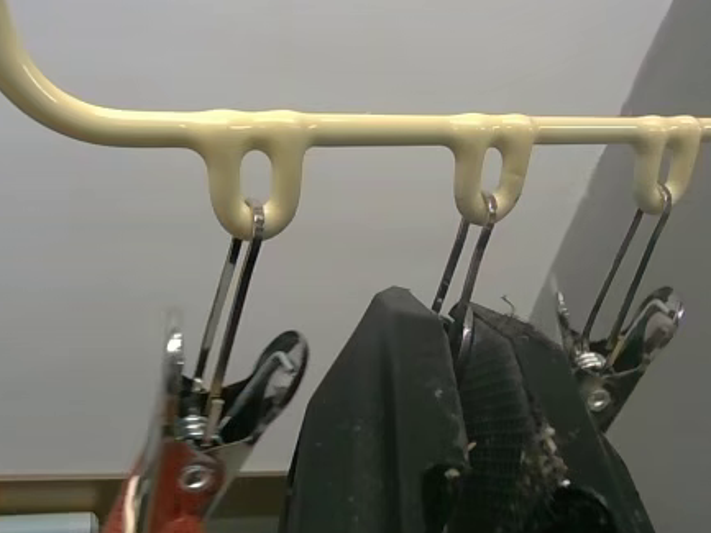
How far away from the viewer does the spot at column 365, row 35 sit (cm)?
about 66.0 centimetres
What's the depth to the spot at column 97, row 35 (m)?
about 0.584 metres
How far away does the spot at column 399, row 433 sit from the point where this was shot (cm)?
about 6.6 centimetres
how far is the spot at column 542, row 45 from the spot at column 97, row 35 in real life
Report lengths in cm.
about 47.3 centimetres
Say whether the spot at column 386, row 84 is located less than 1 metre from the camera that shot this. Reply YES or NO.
YES
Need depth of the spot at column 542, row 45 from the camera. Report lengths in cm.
about 73.9 centimetres
